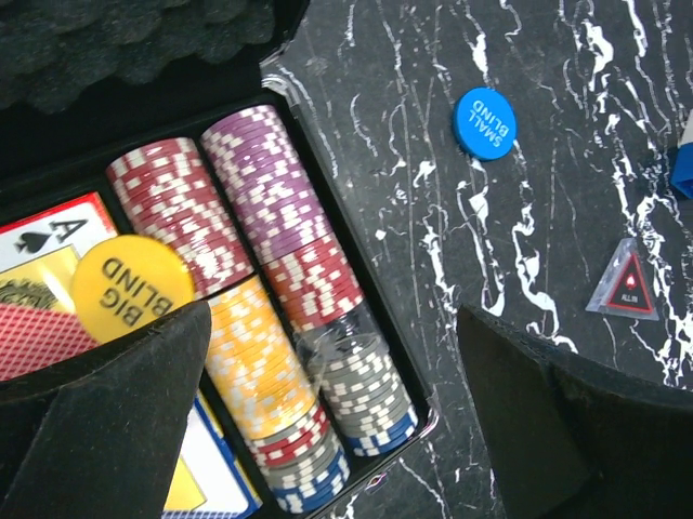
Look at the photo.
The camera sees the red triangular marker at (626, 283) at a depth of 32.9 cm.
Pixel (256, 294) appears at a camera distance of 19.3 cm.
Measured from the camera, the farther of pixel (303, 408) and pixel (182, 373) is pixel (303, 408).
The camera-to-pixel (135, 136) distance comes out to 18.1 cm.
